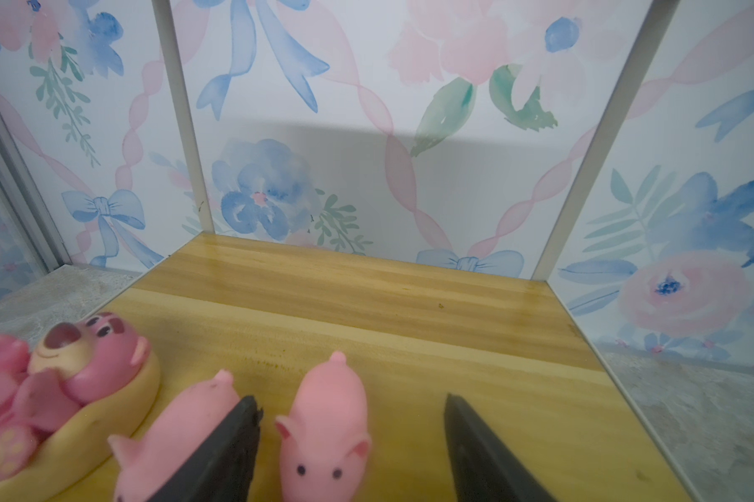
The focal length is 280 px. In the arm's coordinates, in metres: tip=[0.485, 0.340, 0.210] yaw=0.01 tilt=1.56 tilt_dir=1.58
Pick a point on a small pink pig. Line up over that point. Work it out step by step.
Small pink pig: pixel (326, 431)
Going straight down, the gripper lands at: (356, 424)
Gap right in the image ~ -0.010 m
Gap up in the image ~ -0.004 m
Image right, in the arm's axes = (cos(yaw), sin(yaw)) = (cos(0.01), sin(0.01)) = (1.000, 0.010)
Image up, in the arm's axes = (-sin(yaw), cos(yaw)) = (-0.010, 1.000)
Move = gap right * image right + gap up * image up = -0.010 * (1.000, 0.010) + (-0.004) * (-0.010, 1.000) = (-0.010, -0.004) m
New position = tip + move = (0.485, 0.340) + (-0.010, -0.004) = (0.475, 0.336) m
Length of the move = sqrt((-0.010)**2 + (-0.004)**2) = 0.011 m
Lined up before moving (within 0.02 m)? 0.011 < 0.02, so yes
